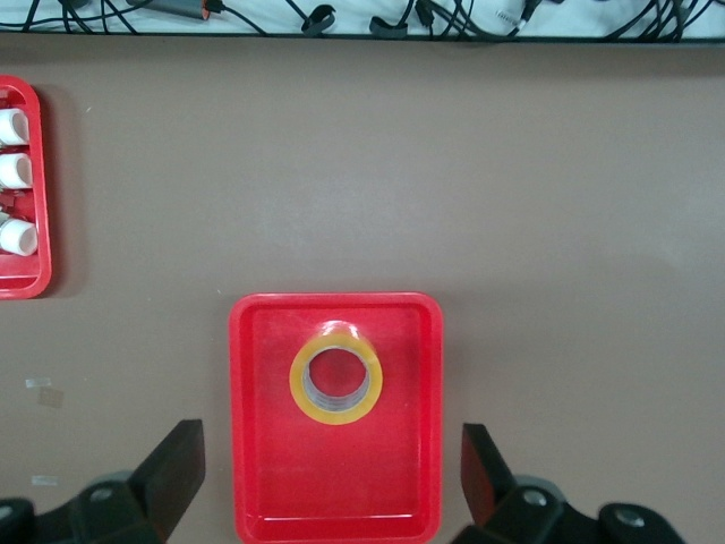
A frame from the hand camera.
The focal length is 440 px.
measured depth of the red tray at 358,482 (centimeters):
59
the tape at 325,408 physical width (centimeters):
11
